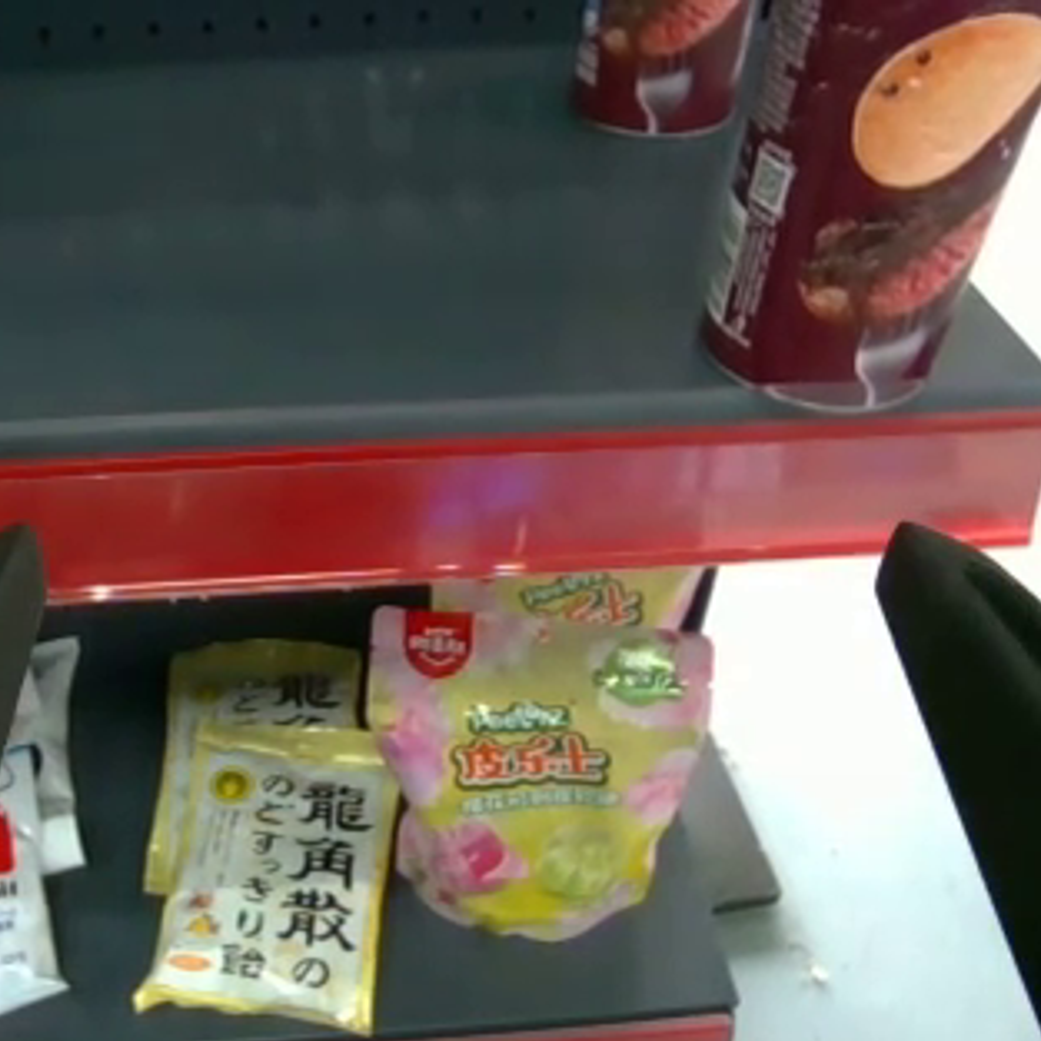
Excluding the object nearer the left edge of the view, which one remains, the maroon can at column 902, row 81 or the yellow packet at column 277, row 902?

The maroon can

Were both items moved onto the same ray from the camera without changing their distances, which would be the occluder, the yellow packet at column 277, row 902 or the maroon can at column 902, row 81?

The maroon can

A vertical partition drawn in the image halfway between the yellow packet at column 277, row 902 and the maroon can at column 902, row 81 splits the picture in two. Which part holds the yellow packet at column 277, row 902: right or left?

Left

In top-left-origin pixel coordinates, is the y of the maroon can at column 902, row 81 minus the y of the yellow packet at column 277, row 902 negative or positive?

Negative

Sorting the yellow packet at column 277, row 902 and the maroon can at column 902, row 81 by pixel row counted from the top, smallest first, which ends up first in the list: the yellow packet at column 277, row 902 or the maroon can at column 902, row 81?

The maroon can

